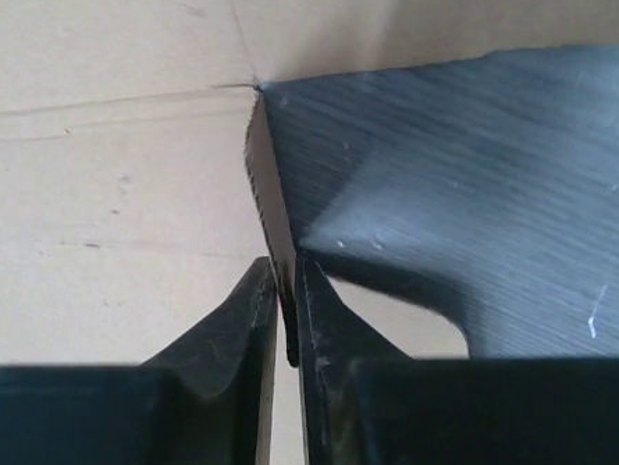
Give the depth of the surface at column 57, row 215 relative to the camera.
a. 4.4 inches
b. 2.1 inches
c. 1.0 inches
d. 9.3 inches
d
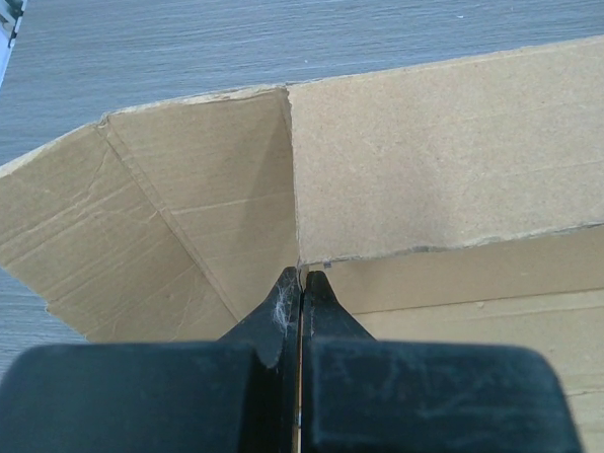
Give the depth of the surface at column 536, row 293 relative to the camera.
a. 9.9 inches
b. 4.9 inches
a
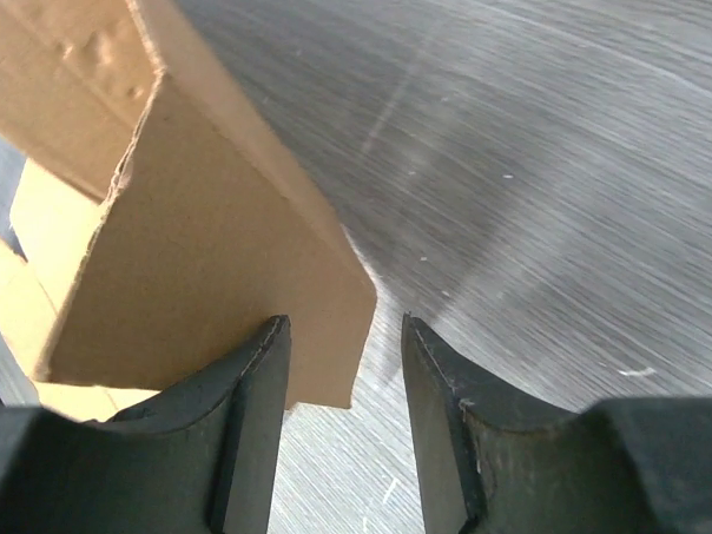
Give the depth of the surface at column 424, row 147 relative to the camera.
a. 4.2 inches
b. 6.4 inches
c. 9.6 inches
c
